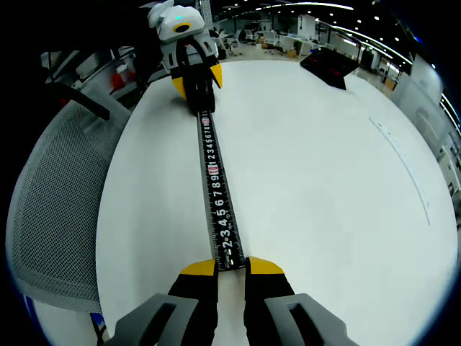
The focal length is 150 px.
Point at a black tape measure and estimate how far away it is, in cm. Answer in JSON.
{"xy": [229, 257], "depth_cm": 11.3}
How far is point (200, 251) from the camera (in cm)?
13.1
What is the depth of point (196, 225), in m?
0.144
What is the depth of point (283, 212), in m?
0.145
